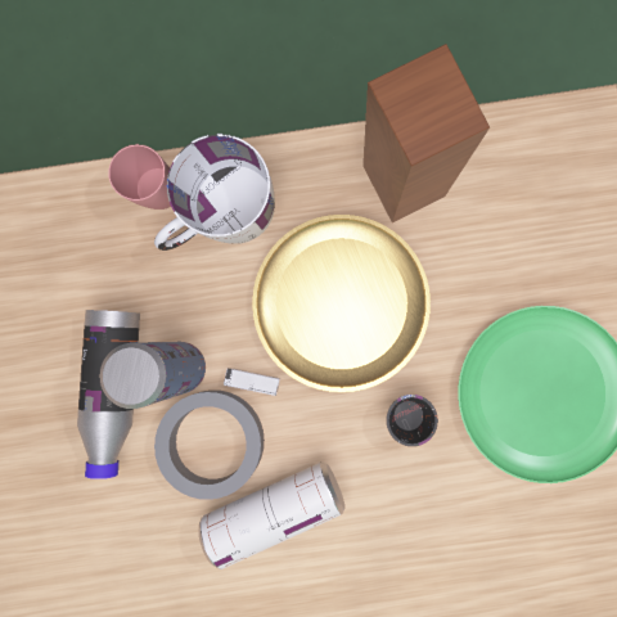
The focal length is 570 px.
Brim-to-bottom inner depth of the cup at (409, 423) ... 0.03 meters
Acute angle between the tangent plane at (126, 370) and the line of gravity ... 90 deg
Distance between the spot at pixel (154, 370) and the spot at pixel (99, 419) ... 0.13 meters
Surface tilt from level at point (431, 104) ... 0 deg
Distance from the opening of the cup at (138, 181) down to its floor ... 0.06 meters
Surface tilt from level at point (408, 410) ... 1 deg
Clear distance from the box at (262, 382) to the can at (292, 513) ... 0.08 meters
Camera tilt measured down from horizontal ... 85 deg
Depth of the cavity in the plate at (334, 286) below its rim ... 0.01 meters
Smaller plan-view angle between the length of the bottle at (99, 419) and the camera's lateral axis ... 87 deg
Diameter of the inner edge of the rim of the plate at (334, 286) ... 0.17 meters
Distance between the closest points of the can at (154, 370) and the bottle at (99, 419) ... 0.01 meters
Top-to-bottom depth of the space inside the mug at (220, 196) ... 0.07 meters
